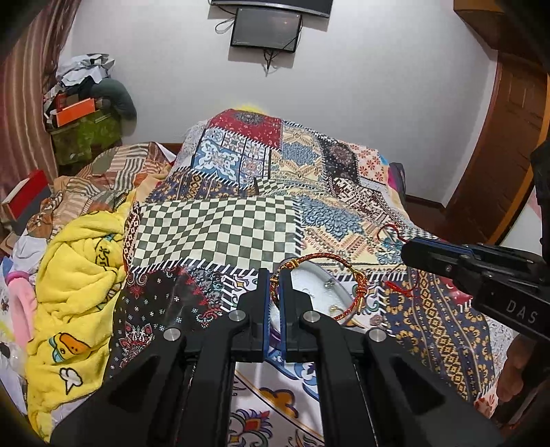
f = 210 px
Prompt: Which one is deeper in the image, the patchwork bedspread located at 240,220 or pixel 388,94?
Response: pixel 388,94

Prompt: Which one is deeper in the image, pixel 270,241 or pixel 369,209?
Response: pixel 369,209

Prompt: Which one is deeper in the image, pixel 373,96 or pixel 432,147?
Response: pixel 432,147

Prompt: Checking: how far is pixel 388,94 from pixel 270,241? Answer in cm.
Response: 153.4

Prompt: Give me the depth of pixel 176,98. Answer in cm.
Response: 115.8

